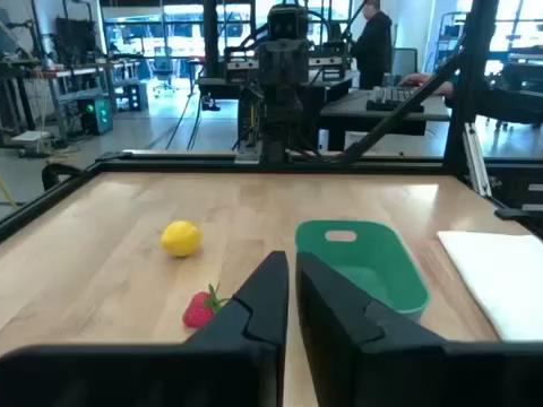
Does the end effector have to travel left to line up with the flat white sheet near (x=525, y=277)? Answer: No.
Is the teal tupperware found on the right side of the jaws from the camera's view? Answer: Yes.
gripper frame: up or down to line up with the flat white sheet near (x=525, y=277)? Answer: Down.
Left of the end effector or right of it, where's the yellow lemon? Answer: Left.
